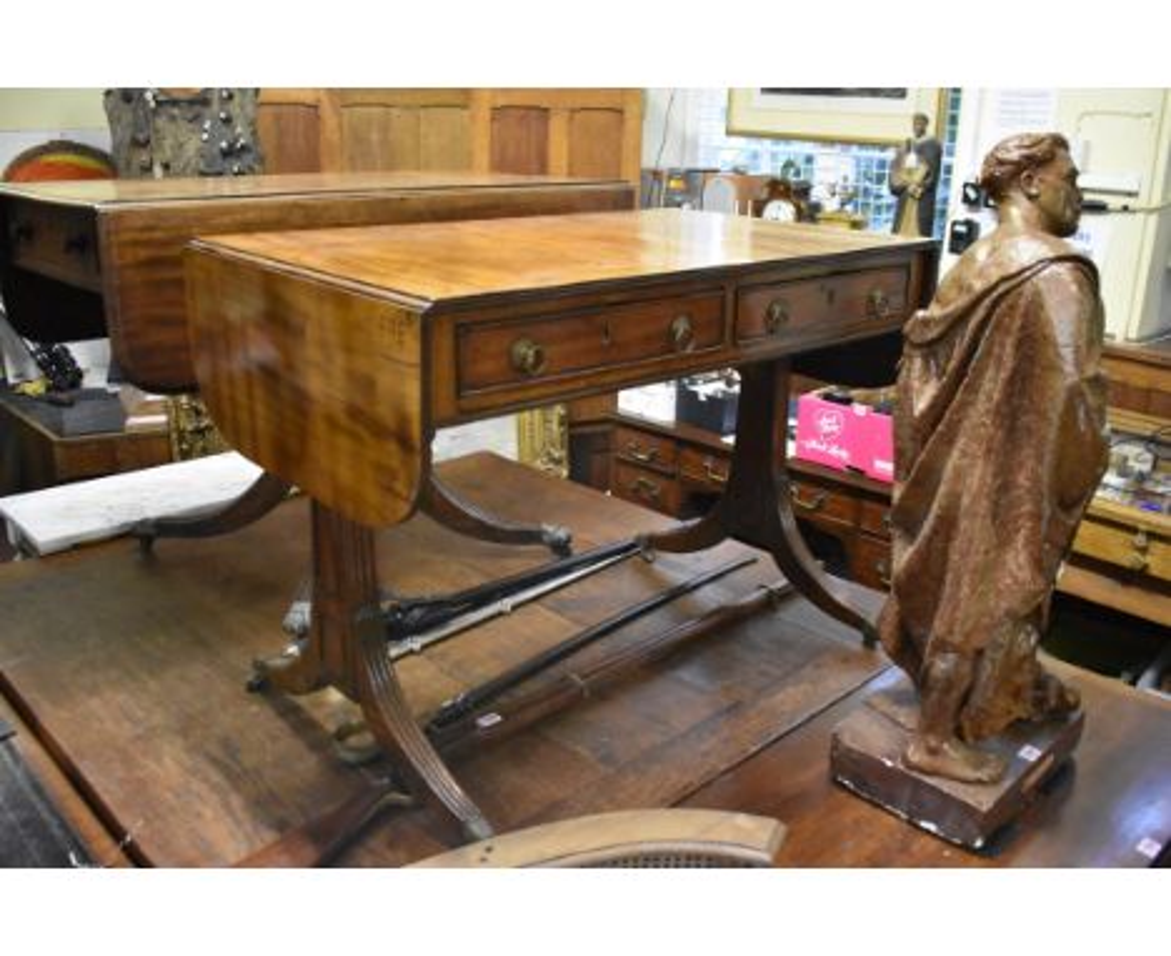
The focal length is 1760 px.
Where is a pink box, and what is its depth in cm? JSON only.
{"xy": [844, 436], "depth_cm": 462.3}
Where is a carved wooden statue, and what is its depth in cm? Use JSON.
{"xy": [994, 461], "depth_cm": 255.7}
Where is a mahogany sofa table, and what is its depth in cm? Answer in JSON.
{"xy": [504, 346], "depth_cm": 243.5}
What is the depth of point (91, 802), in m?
2.801
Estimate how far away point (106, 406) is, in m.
5.088
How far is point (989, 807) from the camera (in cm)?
262.6
